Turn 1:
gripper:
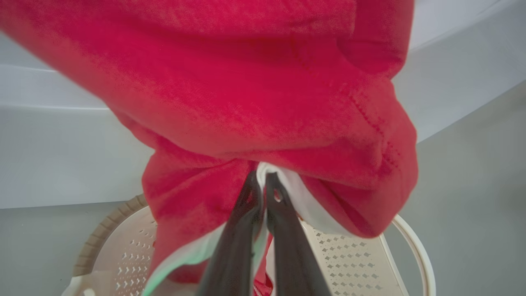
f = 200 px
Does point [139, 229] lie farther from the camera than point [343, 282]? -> No.
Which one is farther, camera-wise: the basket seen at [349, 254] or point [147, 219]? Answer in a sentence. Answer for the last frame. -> The basket seen at [349, 254] is the farther one.
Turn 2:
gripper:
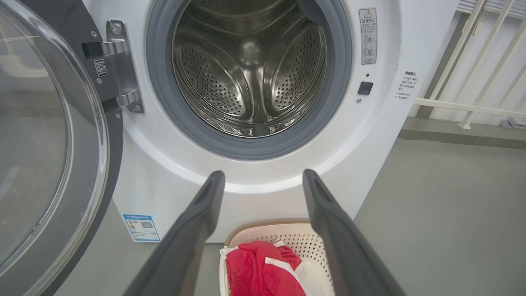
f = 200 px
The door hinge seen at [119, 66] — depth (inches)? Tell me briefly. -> Maybe 12.3 inches.
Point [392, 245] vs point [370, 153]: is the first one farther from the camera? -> Yes.
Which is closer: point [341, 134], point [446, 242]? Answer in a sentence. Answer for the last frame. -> The closer one is point [341, 134].
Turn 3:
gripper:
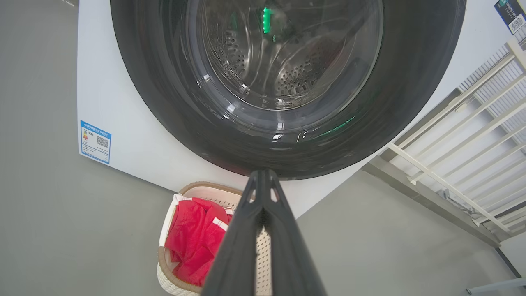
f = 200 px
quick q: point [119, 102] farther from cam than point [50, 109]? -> No.
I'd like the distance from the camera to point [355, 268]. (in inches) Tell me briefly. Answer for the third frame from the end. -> 10.0 inches, roughly.
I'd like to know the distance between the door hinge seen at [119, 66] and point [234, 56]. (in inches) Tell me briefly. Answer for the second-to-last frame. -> Around 15.0 inches.
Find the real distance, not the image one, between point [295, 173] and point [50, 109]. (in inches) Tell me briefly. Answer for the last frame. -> About 28.7 inches apart.
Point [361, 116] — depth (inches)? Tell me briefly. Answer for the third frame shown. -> Depth: 14.3 inches.
